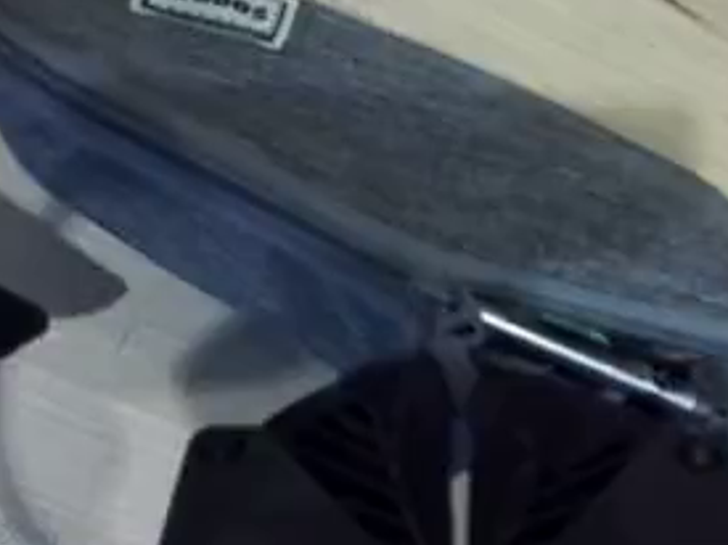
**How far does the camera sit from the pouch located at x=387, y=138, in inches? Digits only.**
8.7

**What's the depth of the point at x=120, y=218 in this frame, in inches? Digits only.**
9.9

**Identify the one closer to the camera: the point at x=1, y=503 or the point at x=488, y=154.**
point at x=488, y=154

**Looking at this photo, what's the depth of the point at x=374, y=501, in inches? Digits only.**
5.4

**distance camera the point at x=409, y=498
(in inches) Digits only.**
5.4

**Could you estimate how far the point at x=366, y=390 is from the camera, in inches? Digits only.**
6.5

